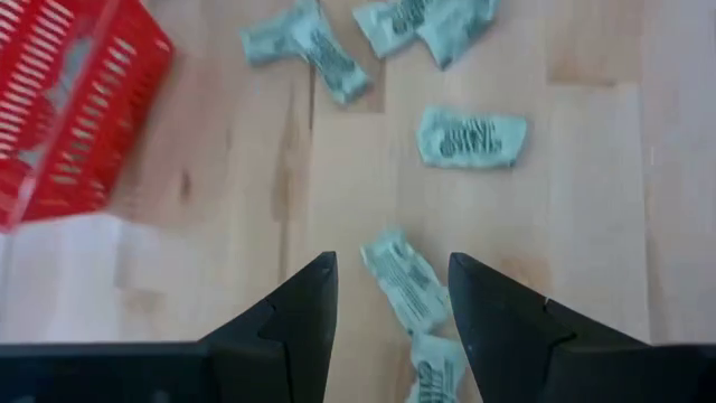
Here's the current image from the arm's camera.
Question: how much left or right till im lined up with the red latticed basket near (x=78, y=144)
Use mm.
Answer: left 169

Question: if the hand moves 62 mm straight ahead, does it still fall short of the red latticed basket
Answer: yes

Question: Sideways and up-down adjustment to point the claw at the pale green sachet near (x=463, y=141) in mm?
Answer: right 44, then up 21

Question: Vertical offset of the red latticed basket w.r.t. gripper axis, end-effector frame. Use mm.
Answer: up 18

